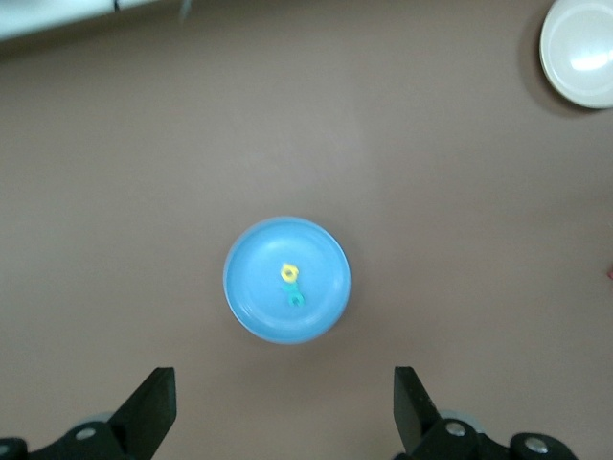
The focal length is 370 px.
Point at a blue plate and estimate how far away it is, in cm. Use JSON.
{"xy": [285, 270], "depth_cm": 59.8}
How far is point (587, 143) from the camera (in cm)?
61.4
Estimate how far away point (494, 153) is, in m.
0.61
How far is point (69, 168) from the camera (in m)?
0.59
